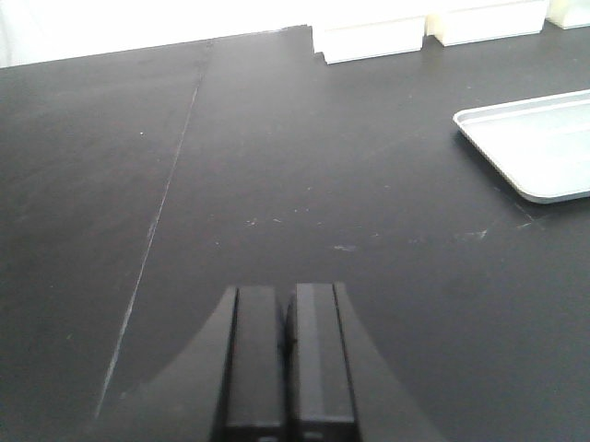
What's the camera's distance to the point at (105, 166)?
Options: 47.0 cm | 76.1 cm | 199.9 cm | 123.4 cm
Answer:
47.0 cm
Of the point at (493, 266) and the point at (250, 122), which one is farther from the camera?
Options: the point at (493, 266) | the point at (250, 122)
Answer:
the point at (250, 122)
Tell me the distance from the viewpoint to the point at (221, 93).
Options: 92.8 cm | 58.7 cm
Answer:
58.7 cm
